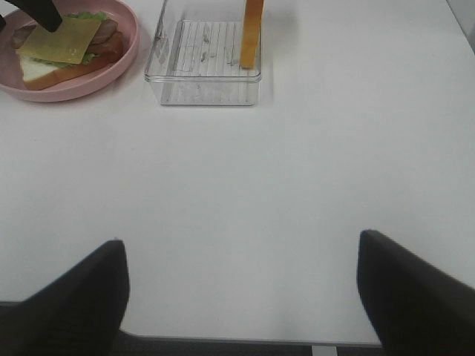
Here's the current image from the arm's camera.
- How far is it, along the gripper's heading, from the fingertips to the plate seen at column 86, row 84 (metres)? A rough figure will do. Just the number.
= 0.35
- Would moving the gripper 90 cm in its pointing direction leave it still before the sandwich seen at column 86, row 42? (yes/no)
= No
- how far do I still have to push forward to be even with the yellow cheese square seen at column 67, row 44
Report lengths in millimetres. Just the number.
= 390
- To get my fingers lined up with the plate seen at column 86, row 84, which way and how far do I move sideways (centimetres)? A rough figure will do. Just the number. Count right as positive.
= -17
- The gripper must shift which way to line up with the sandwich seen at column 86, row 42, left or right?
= left
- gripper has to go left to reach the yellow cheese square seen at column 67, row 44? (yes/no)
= Yes
